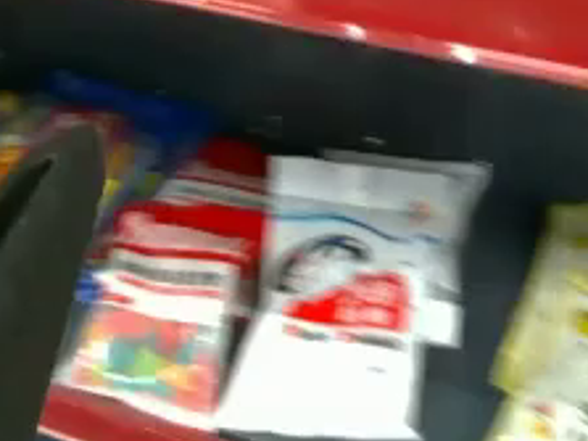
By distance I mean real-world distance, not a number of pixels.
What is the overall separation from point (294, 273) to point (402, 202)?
4.07 inches

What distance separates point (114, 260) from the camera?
692 mm

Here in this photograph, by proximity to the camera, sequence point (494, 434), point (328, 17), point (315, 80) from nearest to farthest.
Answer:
point (328, 17), point (494, 434), point (315, 80)

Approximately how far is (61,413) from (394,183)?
30.1 cm

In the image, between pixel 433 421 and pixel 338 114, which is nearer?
pixel 433 421

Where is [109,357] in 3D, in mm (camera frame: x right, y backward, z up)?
(-132, -653, -100)

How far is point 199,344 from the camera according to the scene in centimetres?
64.0

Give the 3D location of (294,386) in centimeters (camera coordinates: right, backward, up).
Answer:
(0.2, -61.6, -11.6)

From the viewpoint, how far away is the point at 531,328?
25.09 inches

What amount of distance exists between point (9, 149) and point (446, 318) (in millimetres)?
416

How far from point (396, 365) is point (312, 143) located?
0.263 metres

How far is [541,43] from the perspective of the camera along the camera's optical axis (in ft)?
0.839

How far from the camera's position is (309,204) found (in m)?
0.683

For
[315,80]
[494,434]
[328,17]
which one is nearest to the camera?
[328,17]

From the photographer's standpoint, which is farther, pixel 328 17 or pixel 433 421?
pixel 433 421

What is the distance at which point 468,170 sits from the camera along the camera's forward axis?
2.395 feet

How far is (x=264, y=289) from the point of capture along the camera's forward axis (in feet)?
2.134

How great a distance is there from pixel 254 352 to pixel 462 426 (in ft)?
0.510

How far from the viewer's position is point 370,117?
74.9 centimetres

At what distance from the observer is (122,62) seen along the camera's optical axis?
0.824 meters

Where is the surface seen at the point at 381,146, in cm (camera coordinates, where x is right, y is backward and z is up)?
(7.9, -77.2, 6.6)

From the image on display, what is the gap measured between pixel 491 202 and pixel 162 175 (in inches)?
11.32
